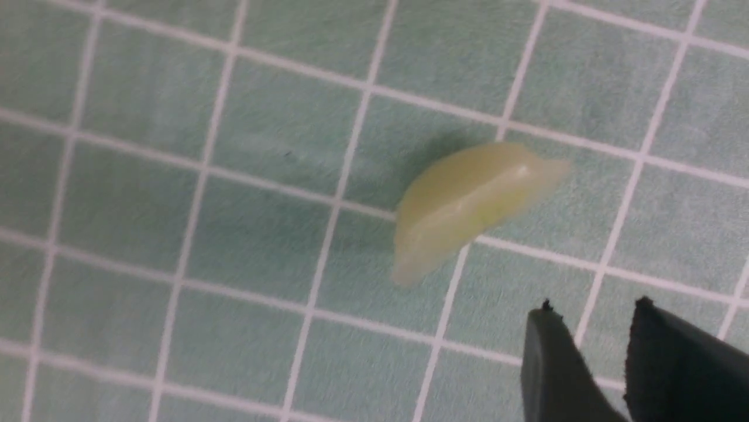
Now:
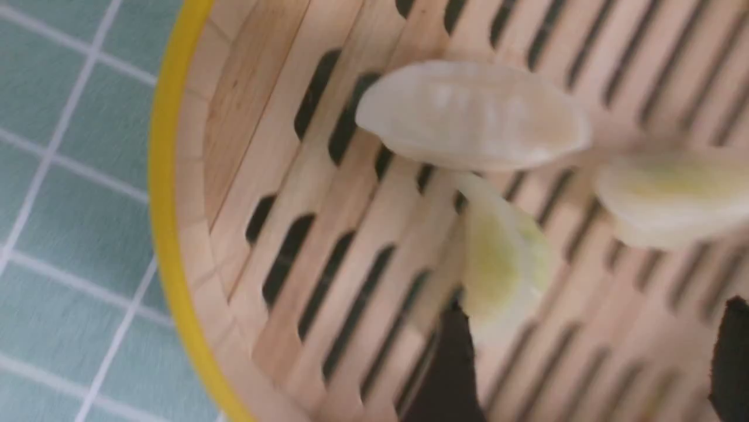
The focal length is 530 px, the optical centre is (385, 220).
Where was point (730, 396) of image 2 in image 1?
on the gripper
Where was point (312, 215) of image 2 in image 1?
out of view
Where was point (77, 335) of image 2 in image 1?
out of view
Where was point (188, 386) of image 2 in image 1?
out of view
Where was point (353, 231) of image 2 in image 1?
out of view
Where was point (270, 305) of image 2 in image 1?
out of view
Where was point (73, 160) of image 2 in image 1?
out of view
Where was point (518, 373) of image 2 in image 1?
out of view
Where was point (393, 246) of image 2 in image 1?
out of view
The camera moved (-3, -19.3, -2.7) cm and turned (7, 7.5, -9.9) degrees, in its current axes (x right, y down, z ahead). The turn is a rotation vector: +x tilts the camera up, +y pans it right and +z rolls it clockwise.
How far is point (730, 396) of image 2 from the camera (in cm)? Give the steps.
In image 1: it moves with the camera, so can't triangulate
Depth ≈ 10.3 cm
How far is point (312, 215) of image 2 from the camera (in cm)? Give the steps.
In image 1: out of view, so can't triangulate
Depth ≈ 16.7 cm
